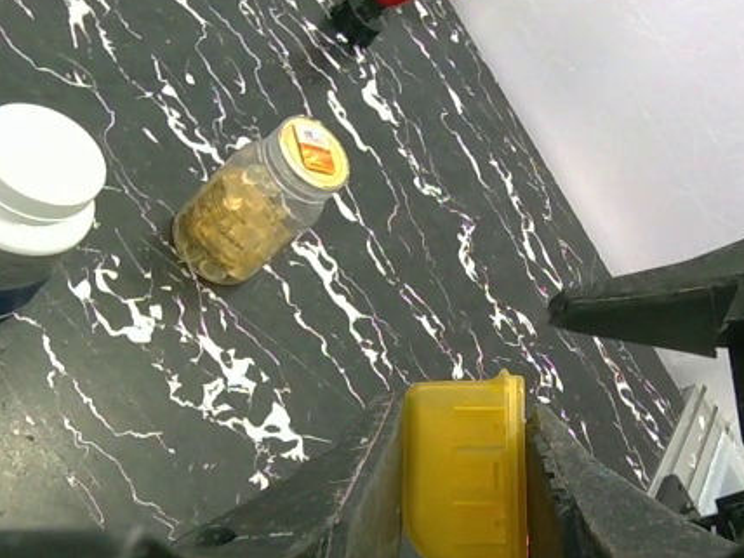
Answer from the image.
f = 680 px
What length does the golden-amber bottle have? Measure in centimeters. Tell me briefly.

Somewhere around 10.2 centimeters.

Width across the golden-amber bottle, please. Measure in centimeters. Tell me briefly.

I'd put it at 4.8 centimeters.

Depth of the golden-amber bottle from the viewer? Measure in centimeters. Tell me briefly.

Roughly 32.1 centimeters.

